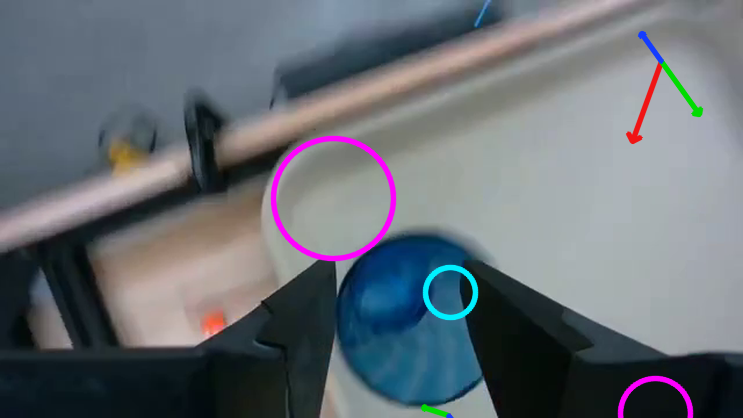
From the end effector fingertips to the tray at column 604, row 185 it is 30.0 cm.
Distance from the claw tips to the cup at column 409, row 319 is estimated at 20.7 cm.
